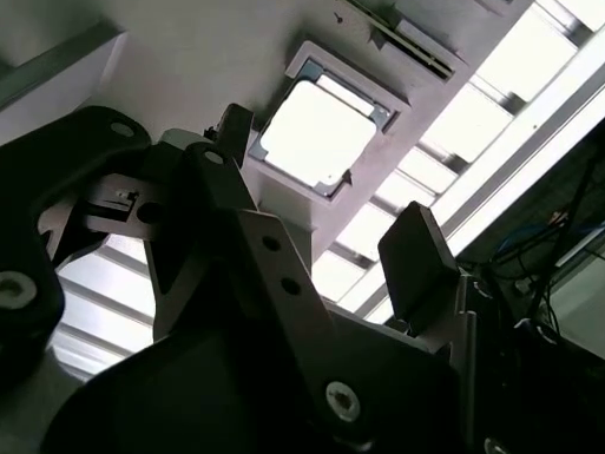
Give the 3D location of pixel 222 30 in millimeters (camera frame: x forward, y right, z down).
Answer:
(201, -35, -87)

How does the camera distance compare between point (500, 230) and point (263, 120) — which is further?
point (500, 230)

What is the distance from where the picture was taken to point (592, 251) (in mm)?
1156

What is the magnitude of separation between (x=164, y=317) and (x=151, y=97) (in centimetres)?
14.7

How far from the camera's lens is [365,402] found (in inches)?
2.74

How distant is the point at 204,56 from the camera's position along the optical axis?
207 mm

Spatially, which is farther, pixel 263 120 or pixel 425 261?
pixel 263 120

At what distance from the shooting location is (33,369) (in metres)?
0.064

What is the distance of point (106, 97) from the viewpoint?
0.715 feet

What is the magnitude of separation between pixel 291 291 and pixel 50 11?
0.618ft

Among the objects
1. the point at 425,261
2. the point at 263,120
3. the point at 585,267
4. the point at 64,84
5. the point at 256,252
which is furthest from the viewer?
the point at 585,267

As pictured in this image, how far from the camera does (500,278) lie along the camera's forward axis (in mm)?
1318

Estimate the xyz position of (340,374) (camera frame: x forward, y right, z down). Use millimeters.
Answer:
(71, 6, 22)

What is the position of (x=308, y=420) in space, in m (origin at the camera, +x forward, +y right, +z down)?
(0.063, 0.001, 0.026)

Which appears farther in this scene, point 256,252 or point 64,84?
point 64,84

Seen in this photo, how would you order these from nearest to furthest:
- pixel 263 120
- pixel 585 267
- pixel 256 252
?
1. pixel 256 252
2. pixel 263 120
3. pixel 585 267

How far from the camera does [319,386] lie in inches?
2.64

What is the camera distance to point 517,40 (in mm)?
208

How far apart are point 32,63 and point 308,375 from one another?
0.472ft

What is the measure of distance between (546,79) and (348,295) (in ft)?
0.538

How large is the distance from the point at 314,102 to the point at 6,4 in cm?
14.1

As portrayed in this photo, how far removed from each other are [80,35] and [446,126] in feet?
0.561

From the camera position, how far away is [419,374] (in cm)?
8.8
